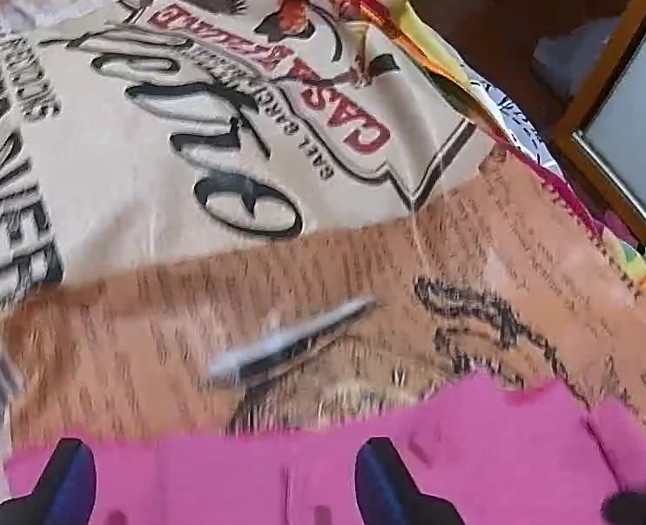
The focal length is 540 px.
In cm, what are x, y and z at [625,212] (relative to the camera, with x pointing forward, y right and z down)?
(131.0, 84.3, -15.2)

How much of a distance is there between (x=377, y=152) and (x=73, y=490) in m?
0.324

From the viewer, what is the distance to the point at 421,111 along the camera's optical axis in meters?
0.373

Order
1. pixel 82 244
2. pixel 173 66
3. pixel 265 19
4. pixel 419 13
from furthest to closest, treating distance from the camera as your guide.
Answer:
1. pixel 419 13
2. pixel 265 19
3. pixel 173 66
4. pixel 82 244

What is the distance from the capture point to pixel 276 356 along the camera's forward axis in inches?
10.96

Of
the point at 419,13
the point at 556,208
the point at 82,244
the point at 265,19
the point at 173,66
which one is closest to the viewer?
the point at 82,244

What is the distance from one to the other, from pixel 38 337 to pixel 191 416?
0.085 meters

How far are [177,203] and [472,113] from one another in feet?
0.997

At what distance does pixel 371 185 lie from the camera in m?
0.363

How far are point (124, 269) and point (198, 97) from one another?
132 millimetres

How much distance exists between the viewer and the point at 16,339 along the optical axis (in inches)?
8.83

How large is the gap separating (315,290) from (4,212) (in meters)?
0.178

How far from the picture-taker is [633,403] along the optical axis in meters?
0.308

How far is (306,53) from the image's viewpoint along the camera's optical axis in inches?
16.10

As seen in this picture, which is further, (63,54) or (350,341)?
(63,54)

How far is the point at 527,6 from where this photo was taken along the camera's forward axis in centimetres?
192.0

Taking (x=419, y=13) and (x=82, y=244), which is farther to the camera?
(x=419, y=13)

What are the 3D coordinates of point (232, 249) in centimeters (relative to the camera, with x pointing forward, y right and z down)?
(28.9, -4.9, -0.7)

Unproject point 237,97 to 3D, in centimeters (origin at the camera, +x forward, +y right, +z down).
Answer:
(34.4, -5.4, -11.1)

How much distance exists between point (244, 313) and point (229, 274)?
0.073 feet

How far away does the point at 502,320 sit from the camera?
1.124ft

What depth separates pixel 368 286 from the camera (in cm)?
33.8

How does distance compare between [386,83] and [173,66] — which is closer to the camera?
[173,66]
